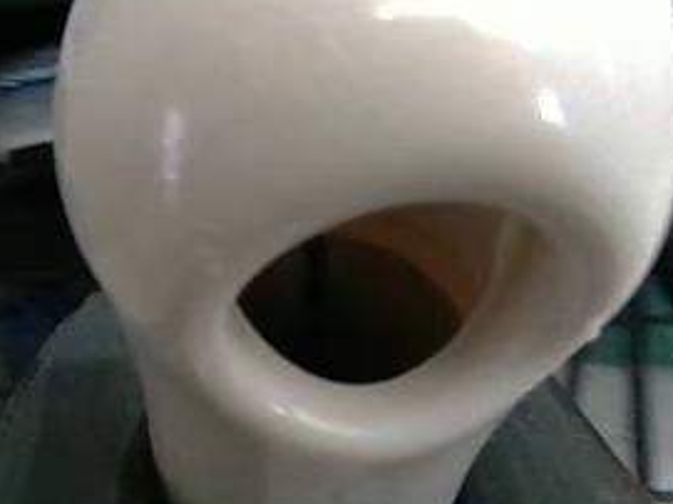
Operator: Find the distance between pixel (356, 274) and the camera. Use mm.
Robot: 66 mm from the camera.
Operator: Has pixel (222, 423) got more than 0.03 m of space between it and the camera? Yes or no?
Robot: Yes
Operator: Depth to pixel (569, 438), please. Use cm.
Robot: Estimated at 7.3 cm.
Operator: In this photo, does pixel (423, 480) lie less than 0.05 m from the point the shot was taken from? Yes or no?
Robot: No
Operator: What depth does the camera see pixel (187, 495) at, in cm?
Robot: Roughly 6.4 cm from the viewpoint.
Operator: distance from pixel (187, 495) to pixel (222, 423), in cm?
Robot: The distance is about 0.9 cm.
